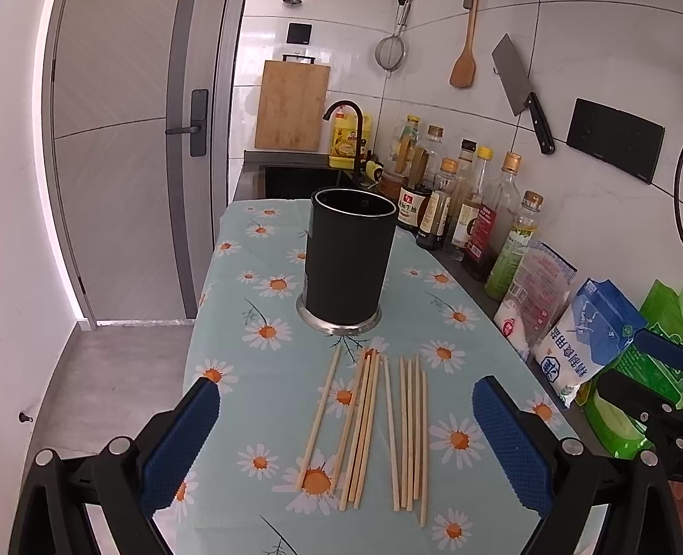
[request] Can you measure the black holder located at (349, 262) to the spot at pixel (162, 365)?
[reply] The black holder located at (349, 262) and the spot at pixel (162, 365) sit about 136.4 centimetres from each other.
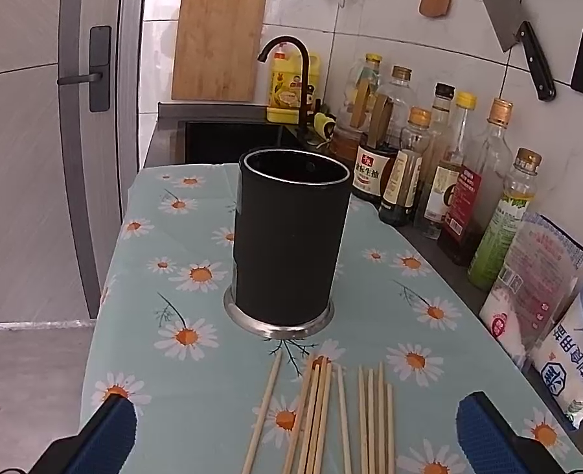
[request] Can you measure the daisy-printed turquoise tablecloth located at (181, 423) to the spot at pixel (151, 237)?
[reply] The daisy-printed turquoise tablecloth located at (181, 423) and the spot at pixel (151, 237) sit about 30.7 centimetres from each other.
